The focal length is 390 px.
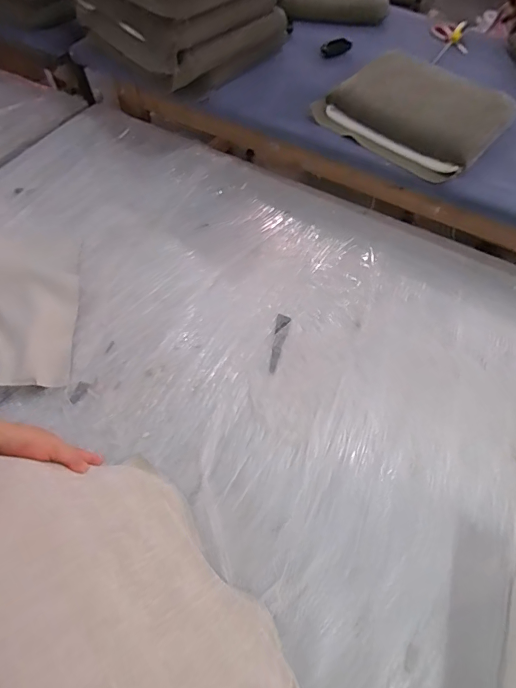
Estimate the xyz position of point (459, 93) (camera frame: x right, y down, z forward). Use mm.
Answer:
(553, -684, 1123)

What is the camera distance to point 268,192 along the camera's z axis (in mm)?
1182

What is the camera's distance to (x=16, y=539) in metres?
0.348

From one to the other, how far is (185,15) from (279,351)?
841 mm

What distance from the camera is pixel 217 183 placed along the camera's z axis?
3.873 ft

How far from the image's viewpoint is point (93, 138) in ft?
4.154

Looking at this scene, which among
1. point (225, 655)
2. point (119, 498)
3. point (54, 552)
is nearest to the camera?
point (54, 552)

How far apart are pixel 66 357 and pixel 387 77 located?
1.119 metres

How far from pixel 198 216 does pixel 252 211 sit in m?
0.152

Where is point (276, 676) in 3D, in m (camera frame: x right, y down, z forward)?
(0.024, 0.435, 0.489)

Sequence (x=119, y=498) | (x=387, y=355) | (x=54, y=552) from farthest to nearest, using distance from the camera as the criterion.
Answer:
(x=387, y=355)
(x=119, y=498)
(x=54, y=552)

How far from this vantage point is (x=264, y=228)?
3.594 ft

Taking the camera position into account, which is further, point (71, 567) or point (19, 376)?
point (19, 376)

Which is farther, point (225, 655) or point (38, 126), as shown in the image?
point (38, 126)

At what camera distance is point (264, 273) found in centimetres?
100.8

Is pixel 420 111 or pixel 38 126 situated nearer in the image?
pixel 420 111

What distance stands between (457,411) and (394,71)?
0.957m

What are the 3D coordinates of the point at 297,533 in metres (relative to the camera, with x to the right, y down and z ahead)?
(0.071, 0.339, 0.683)

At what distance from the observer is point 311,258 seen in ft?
3.405

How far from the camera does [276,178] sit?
124.3 centimetres

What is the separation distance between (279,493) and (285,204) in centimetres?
80.3

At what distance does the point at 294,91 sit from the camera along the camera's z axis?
4.179 feet

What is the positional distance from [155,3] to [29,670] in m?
1.250
